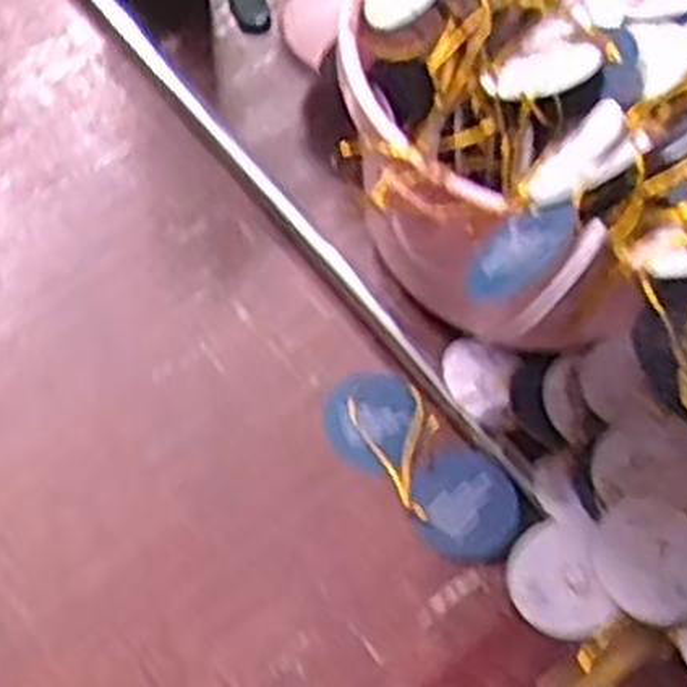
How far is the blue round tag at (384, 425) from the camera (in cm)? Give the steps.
Opposite edges: (370, 371), (370, 473)
Physical size ≈ 5.2 cm
Size in pixels = 473 - 371 = 102 px
Focal length ≈ 1070 px
Distance from the camera = focal length · physical size / size in pixels = 1070 · 5.2 / 102 = 54.5 cm
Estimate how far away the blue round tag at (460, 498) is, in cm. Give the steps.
Opposite edges: (467, 447), (467, 563)
Physical size ≈ 5.6 cm
Size in pixels = 563 - 447 = 116 px
Distance from the camera = focal length · physical size / size in pixels = 1070 · 5.6 / 116 = 51.7 cm
